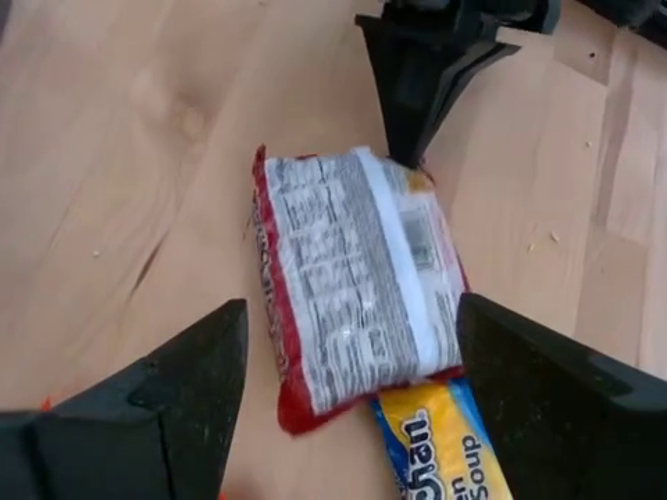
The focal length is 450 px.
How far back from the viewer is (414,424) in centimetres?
21.3

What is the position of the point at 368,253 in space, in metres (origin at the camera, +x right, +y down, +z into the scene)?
(0.016, 0.002, 0.217)

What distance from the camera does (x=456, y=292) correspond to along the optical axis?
224mm

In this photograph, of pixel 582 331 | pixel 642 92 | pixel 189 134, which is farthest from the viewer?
pixel 642 92

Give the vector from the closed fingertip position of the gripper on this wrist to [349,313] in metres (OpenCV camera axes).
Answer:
(0.003, 0.010, 0.098)

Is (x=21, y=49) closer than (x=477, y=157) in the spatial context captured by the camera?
Yes

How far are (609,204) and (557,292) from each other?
0.080 m

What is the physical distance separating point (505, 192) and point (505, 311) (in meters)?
0.210

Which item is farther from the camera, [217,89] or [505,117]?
[505,117]

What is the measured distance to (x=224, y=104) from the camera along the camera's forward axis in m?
0.238

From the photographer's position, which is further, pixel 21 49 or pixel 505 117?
pixel 505 117

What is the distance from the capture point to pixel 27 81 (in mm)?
208

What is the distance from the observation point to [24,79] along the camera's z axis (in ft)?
0.681

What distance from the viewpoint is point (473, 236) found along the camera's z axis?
27.0 centimetres

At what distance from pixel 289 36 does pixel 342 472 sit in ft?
0.779

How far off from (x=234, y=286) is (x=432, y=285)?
0.317 feet

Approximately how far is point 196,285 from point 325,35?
16.8cm

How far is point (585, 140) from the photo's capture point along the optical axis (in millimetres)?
318

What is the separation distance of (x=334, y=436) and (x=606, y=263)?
0.685 ft

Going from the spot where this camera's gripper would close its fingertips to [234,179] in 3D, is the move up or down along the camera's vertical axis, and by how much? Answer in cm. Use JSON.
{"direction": "up", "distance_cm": 5.5}

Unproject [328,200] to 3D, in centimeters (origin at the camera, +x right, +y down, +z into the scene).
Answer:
(-0.3, -2.4, 21.7)

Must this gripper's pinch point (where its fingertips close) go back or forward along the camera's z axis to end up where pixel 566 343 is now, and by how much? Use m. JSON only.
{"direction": "back", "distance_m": 0.032}

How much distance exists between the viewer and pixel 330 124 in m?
0.256

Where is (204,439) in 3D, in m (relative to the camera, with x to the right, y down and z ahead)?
(-0.022, 0.032, 0.075)

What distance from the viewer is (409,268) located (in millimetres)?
220

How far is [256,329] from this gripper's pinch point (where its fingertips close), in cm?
11.7

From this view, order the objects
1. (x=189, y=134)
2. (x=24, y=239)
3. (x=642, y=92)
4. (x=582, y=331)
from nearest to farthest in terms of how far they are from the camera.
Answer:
1. (x=24, y=239)
2. (x=189, y=134)
3. (x=582, y=331)
4. (x=642, y=92)
